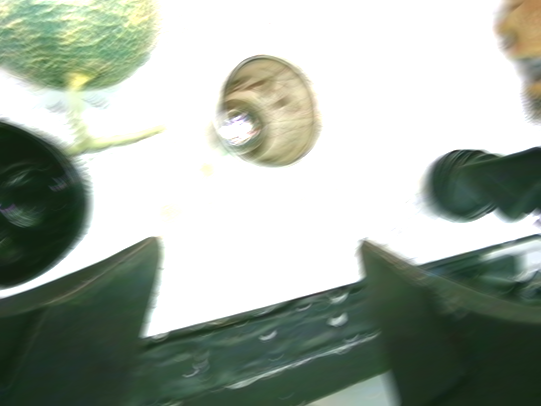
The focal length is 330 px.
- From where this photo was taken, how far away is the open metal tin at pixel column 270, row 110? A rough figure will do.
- The camera sees the open metal tin at pixel column 270, row 110 at a depth of 0.33 m.
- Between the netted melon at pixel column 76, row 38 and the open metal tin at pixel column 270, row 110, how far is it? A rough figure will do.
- From the open metal tin at pixel column 270, row 110 to the netted melon at pixel column 76, row 38 it is 0.18 m.
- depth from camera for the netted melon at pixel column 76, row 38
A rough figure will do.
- The depth of the netted melon at pixel column 76, row 38 is 0.20 m.
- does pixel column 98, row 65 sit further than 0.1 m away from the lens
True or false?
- true
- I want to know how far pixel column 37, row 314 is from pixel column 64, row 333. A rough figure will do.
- The distance separating pixel column 37, row 314 and pixel column 64, row 333 is roughly 0.01 m.
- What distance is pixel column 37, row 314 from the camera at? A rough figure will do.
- The distance between the camera and pixel column 37, row 314 comes out to 0.07 m.
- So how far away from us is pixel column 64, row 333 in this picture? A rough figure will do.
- Looking through the camera, pixel column 64, row 333 is about 0.08 m away.
